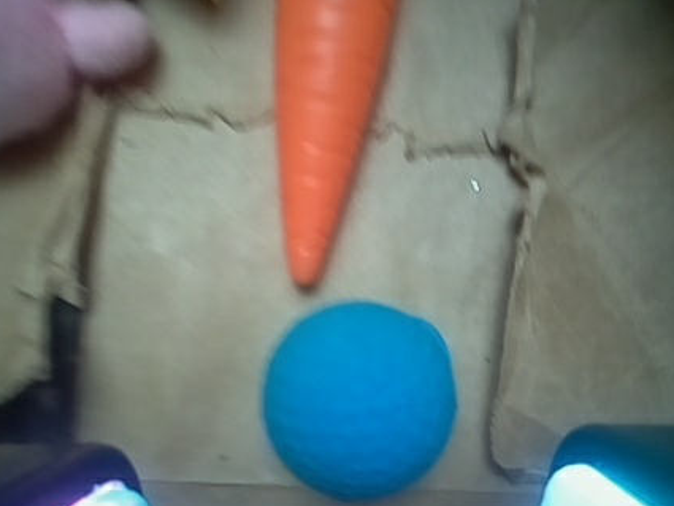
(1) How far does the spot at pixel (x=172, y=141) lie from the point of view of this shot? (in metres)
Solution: Roughly 0.130 metres from the viewpoint.
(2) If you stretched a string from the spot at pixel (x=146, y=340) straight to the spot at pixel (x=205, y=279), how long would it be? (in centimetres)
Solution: Around 2.0 centimetres, point to point.
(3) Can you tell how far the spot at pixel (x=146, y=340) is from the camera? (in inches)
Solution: Its depth is about 4.8 inches.
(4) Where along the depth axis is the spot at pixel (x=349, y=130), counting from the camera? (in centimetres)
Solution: About 11.8 centimetres from the camera.
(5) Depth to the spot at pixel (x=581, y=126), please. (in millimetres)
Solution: Somewhere near 131 millimetres.
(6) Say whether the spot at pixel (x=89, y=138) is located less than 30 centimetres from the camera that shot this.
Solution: Yes.
